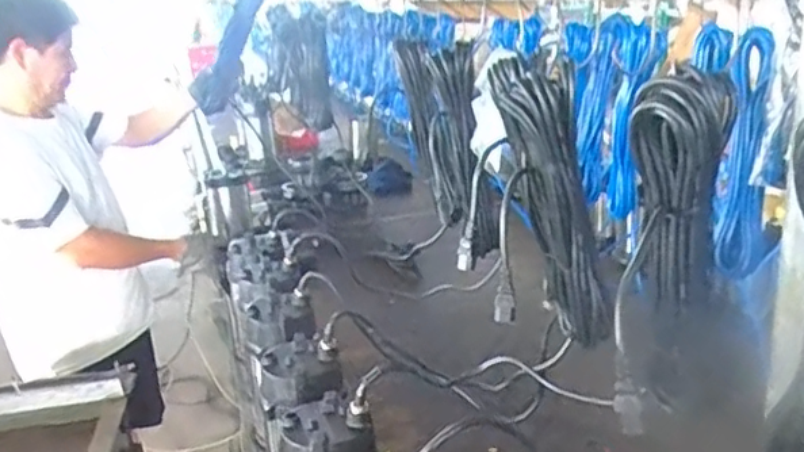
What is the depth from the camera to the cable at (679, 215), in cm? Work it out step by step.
Edges: (692, 65), (644, 391)
Real span across the view ~ 29.8 cm
Apparent span = sqrt((692 - 644)**2 + (391 - 65)**2) = 330 px
Focal length ~ 760 px
Distance from the camera = focal length * real span / apparent span = 760 * 29.8 / 330 = 68.6 cm
